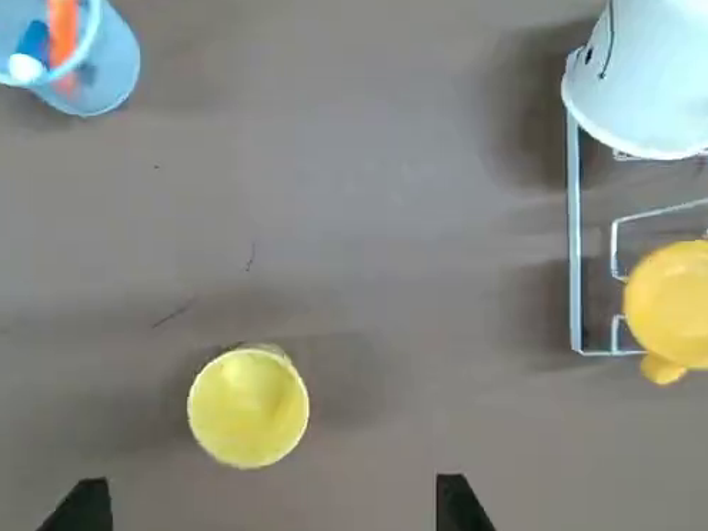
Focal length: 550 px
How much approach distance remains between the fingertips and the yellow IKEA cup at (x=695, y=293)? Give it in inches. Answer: 4.9 in ahead.
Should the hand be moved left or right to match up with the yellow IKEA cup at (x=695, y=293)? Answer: Going by the photo, right.
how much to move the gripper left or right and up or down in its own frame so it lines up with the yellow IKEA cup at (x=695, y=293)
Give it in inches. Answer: Shift 7.9 in to the right and 1.4 in up.
